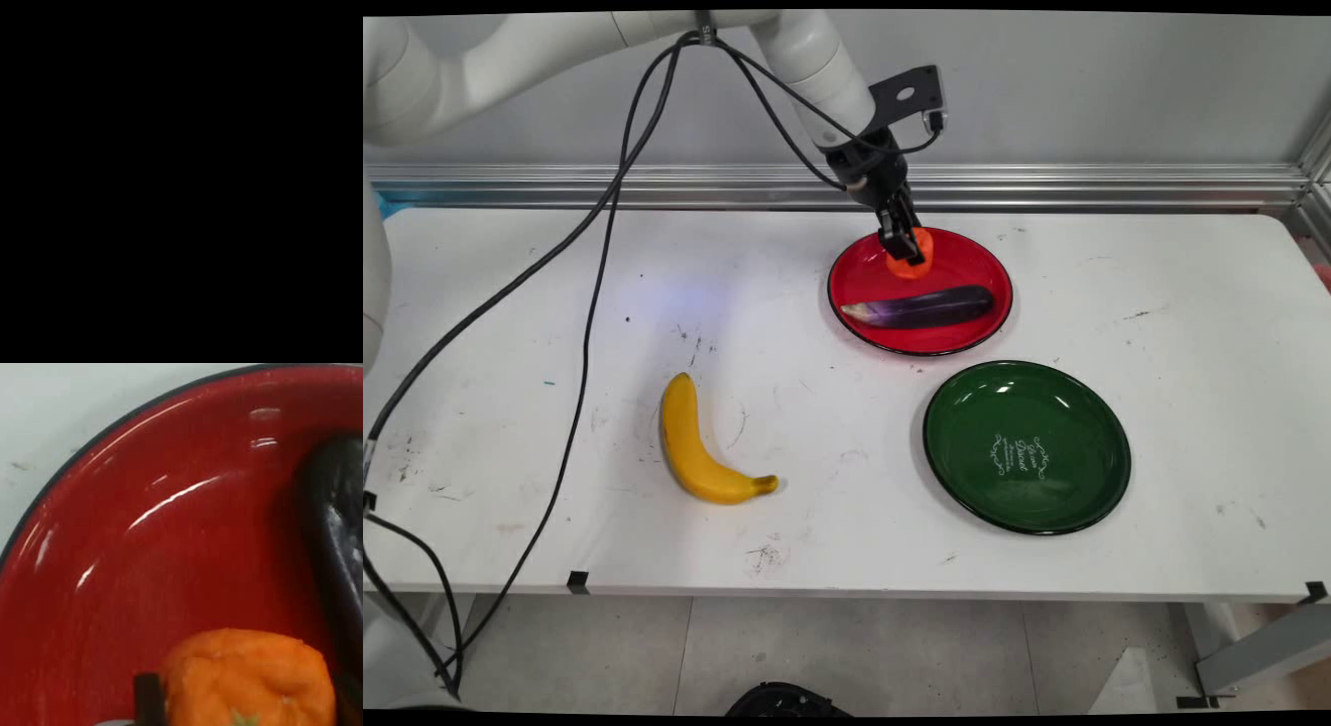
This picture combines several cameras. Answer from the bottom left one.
How far back from the lens is the fruit located at (258, 688), in centimetres? Leave out the unit.
Answer:
16.8
How far does the camera sit from the surface at (178, 555), in centimetres? Leave out the unit.
Answer:
29.1
What depth would a depth sensor at the camera report for the red plate located at (91, 594), in centimetres? Leave out the unit.
Answer:
28.5
How far does the camera sit from the surface at (62, 370), in centimetres? Leave out the unit.
Answer:
31.8
Estimate the distance between the camera and the surface at (356, 455). Give it in centimetres. Leave out the unit.
Answer:
26.2
what depth is the surface at (244, 417) at
Give it in centimetres. Leave out the unit.
Answer:
28.3
